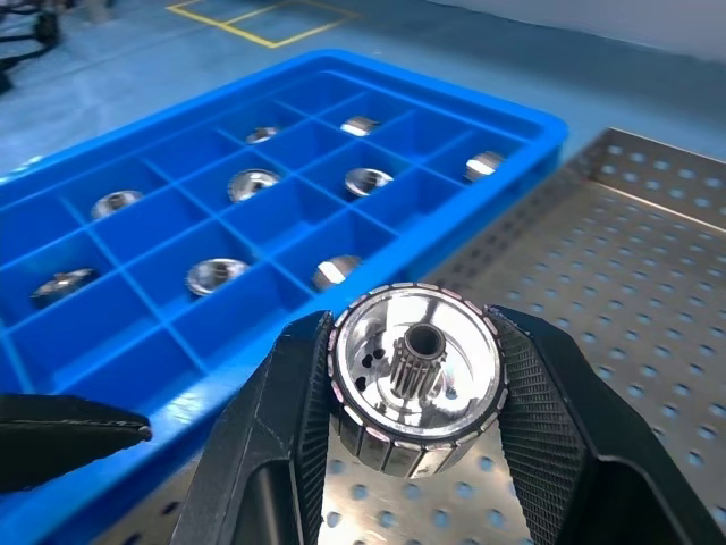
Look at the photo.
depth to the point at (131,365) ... 20.1 centimeters
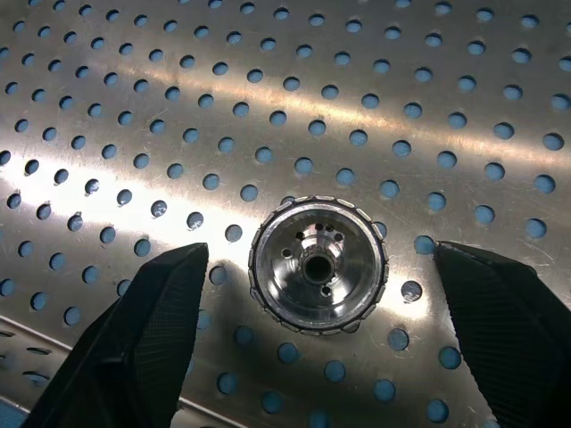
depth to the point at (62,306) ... 13.2 centimeters
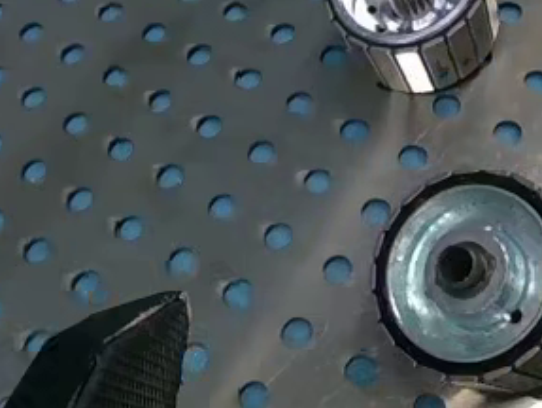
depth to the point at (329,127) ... 18.6 centimeters
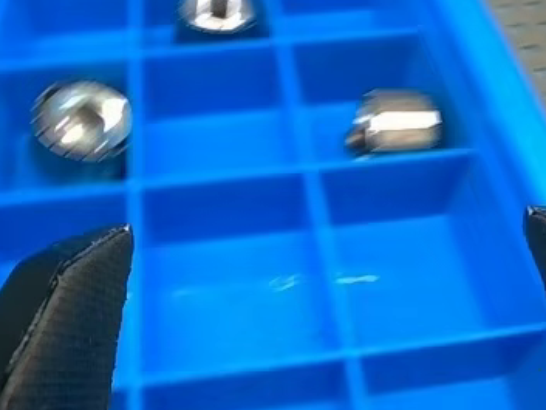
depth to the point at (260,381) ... 15.4 centimeters
